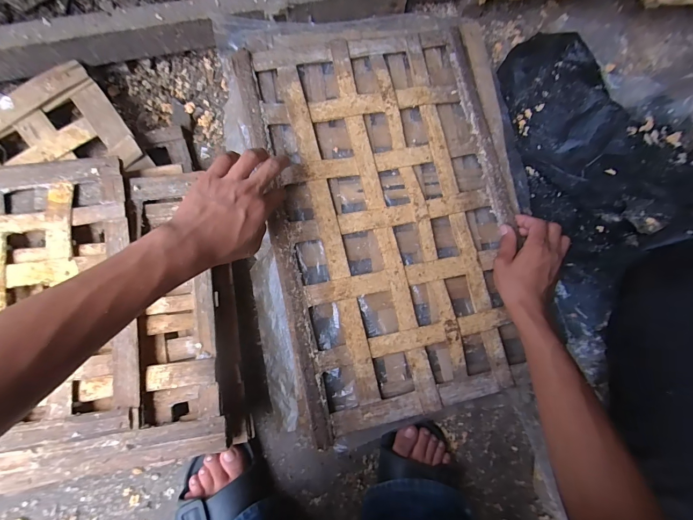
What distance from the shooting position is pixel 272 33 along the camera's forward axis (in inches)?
18.46

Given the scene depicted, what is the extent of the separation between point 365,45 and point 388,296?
36.7 centimetres

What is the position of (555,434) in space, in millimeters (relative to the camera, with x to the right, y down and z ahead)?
(214, 179, 328)

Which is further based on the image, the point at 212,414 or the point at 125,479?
the point at 125,479

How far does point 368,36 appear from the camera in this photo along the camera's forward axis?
1.583 feet

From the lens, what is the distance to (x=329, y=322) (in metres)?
0.422

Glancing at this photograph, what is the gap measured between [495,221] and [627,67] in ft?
1.482

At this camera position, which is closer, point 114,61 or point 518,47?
point 114,61

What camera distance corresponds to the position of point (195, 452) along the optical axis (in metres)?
0.387

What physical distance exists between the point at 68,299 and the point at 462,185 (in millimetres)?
463

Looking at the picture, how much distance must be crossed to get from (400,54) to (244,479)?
647 millimetres

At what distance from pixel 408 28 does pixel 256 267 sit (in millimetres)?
427

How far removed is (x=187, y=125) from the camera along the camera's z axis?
20.22 inches

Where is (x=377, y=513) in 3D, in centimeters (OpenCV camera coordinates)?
(4.1, 33.6, 42.5)

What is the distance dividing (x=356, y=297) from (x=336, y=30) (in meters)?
0.403

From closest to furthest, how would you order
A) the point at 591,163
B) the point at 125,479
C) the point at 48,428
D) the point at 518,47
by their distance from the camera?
the point at 48,428 → the point at 125,479 → the point at 591,163 → the point at 518,47

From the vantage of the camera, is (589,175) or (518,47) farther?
(518,47)

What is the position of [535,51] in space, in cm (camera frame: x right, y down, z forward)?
(32.7, -35.9, 55.3)

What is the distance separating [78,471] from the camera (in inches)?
14.89

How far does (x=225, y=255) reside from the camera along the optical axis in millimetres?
319

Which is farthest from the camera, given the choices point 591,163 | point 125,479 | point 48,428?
point 591,163

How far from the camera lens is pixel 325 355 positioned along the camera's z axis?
0.404 m

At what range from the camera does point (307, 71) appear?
465 mm
